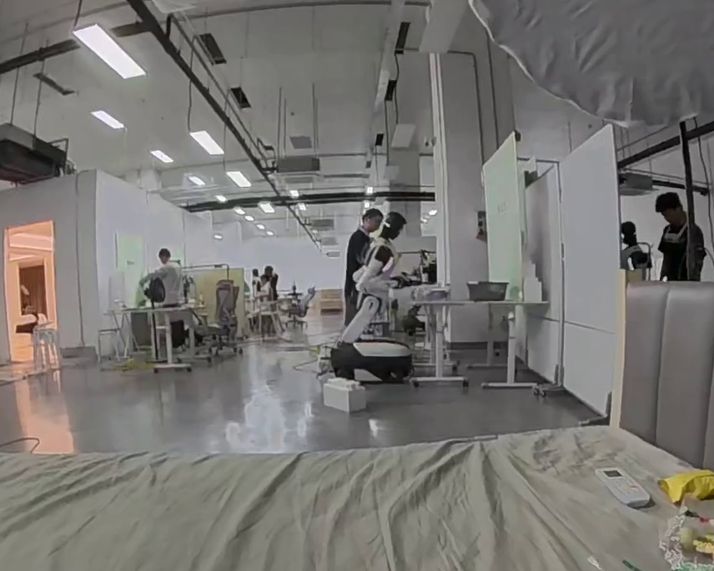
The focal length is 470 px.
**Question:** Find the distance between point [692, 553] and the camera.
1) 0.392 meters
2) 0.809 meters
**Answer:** 1) 0.392 meters

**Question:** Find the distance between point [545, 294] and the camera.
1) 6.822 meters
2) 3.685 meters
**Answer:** 2) 3.685 meters

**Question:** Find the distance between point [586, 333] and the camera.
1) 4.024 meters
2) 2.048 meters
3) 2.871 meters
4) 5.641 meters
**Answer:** 3) 2.871 meters

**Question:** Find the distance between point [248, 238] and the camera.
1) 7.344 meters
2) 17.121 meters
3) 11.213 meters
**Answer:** 1) 7.344 meters

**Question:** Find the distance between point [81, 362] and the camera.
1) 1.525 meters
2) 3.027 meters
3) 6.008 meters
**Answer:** 3) 6.008 meters

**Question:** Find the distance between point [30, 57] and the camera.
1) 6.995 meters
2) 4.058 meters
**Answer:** 2) 4.058 meters

